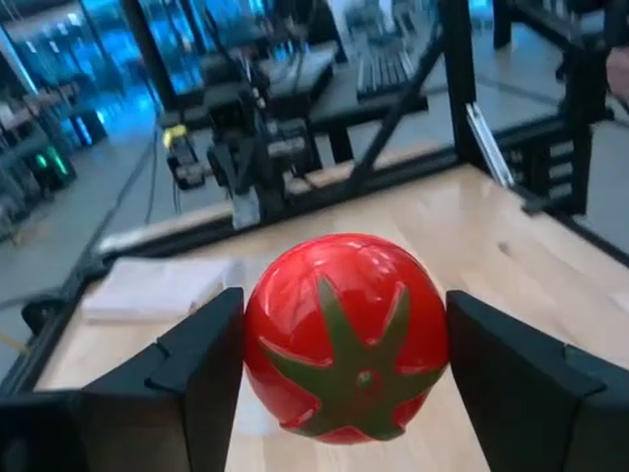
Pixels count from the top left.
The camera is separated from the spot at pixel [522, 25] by 85.4 cm.
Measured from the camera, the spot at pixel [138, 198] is 374.2 cm away.
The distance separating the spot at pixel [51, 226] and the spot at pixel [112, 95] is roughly 181.0 cm.
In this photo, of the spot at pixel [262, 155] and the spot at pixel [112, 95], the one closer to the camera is the spot at pixel [262, 155].
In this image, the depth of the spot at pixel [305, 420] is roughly 9.6 cm.
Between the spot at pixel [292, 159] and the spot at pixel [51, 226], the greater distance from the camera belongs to the spot at pixel [51, 226].
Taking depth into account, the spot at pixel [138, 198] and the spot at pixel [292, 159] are 353.6 cm apart.
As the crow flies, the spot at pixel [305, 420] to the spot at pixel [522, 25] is 98.5 cm.
